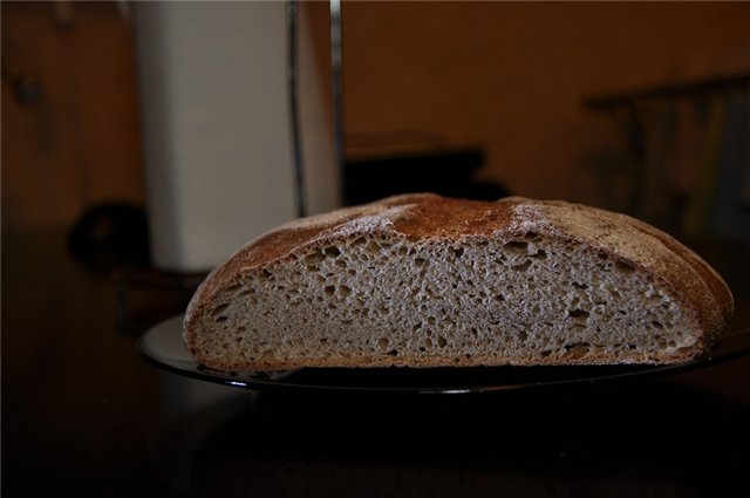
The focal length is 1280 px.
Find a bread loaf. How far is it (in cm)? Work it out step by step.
Location: (456, 288)
Opposite edges: (193, 298), (723, 284)
Span in the image = √((723 - 193)² + (298 - 284)²) = 530 px
Real span ≈ 21.5 cm
Depth = focal length · real span / span in the image = 1280 · 21.5 / 530 = 51.9 cm
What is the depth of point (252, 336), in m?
0.538
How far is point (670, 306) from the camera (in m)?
0.503
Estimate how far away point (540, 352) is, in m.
0.520
